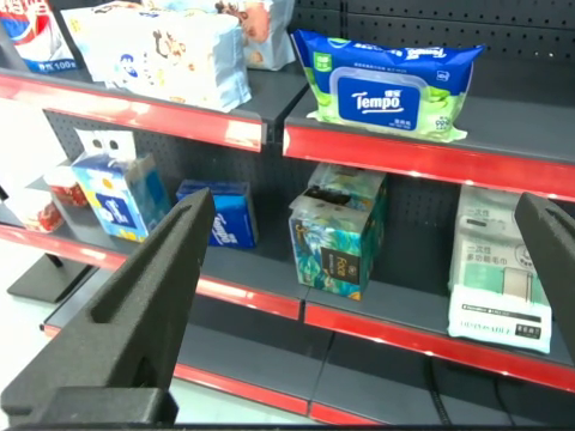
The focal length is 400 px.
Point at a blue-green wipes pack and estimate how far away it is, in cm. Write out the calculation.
Pixel: (388, 78)
Edges: (308, 80), (466, 94)
Apparent span = √((466 - 308)² + (94 - 80)²) = 159 px
Actual span ≈ 18.3 cm
Depth = focal length × actual span / apparent span = 400 × 18.3 / 159 = 46.0 cm
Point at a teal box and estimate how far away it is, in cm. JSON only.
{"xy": [339, 228], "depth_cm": 65.7}
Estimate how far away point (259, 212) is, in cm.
95.3
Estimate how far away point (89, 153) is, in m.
0.78
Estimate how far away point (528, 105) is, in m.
0.54
